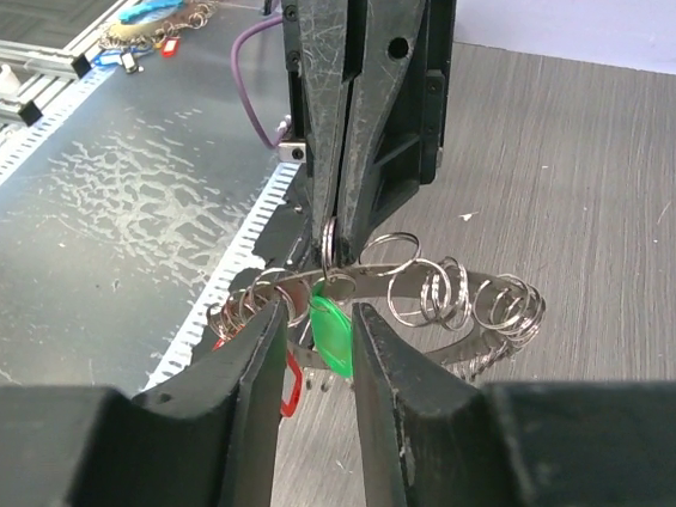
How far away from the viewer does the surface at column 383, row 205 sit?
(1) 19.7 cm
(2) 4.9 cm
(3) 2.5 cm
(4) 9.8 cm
1

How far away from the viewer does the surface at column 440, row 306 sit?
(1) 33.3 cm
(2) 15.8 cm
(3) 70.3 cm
2

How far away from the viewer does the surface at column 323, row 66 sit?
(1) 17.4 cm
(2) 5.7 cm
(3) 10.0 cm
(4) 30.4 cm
1

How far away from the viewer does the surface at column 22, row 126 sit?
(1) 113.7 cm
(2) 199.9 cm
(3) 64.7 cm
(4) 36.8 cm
3

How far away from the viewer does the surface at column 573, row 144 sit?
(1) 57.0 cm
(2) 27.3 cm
1

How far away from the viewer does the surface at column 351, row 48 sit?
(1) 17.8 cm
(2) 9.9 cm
1

